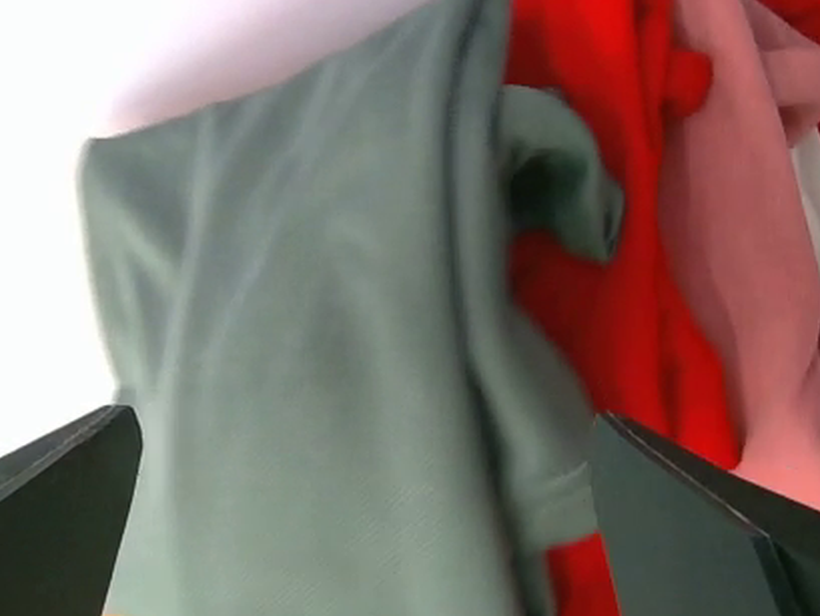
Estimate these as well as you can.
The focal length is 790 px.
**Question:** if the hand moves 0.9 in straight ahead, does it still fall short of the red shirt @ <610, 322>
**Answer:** Yes

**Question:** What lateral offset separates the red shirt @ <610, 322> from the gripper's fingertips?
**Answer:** 2.4 in right

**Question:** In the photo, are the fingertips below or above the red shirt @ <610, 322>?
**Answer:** Below

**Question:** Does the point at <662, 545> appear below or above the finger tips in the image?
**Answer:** Below

